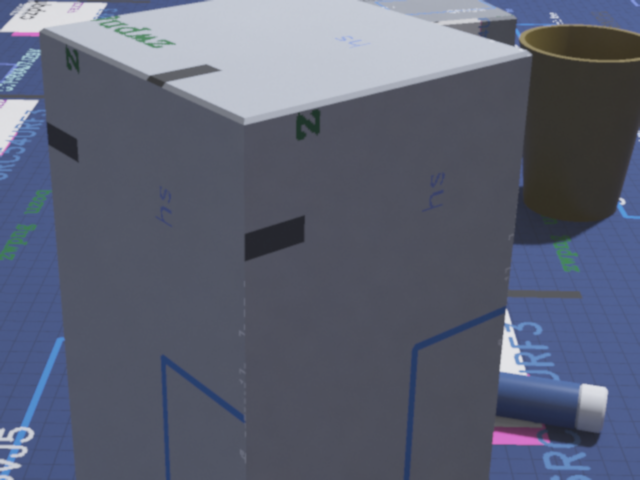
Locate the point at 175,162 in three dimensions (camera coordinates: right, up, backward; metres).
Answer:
(-0.025, 0.014, -0.202)

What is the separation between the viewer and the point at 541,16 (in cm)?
107.2

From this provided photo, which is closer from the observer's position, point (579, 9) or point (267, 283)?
point (267, 283)

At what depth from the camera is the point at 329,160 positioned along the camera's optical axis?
197 millimetres

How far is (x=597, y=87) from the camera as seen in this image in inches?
23.76

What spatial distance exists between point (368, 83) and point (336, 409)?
0.063 meters

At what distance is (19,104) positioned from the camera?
810mm

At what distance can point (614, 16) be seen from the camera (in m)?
1.078

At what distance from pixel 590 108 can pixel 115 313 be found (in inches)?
16.74

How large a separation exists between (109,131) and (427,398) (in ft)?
0.277

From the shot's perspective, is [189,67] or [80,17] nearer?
[189,67]

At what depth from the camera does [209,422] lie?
217mm

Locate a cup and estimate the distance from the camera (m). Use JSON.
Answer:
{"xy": [579, 119], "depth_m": 0.614}

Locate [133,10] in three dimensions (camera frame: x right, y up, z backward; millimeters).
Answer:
(-171, 210, -1059)

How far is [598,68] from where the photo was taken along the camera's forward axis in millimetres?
598

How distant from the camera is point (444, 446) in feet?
0.817

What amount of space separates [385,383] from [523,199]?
45.9 centimetres

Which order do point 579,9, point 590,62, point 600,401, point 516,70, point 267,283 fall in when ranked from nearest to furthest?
point 267,283
point 516,70
point 600,401
point 590,62
point 579,9
